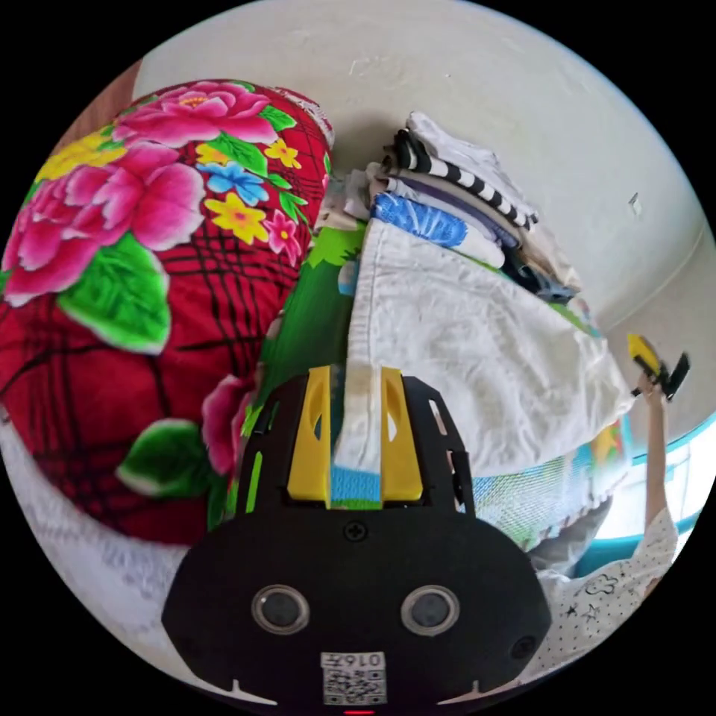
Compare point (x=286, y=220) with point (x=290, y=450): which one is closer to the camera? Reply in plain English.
Between point (x=286, y=220) and point (x=290, y=450), the one more in the foreground is point (x=290, y=450).

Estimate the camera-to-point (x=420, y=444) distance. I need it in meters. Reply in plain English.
The camera sees point (x=420, y=444) at a depth of 0.075 m.

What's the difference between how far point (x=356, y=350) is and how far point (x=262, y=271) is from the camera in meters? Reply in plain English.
The extra depth of point (x=356, y=350) over point (x=262, y=271) is 0.058 m.

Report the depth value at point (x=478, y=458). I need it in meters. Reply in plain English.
The camera sees point (x=478, y=458) at a depth of 0.228 m.

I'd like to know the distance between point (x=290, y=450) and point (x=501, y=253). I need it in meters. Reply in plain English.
Measured in 3D, the distance from point (x=290, y=450) to point (x=501, y=253) is 0.697 m.

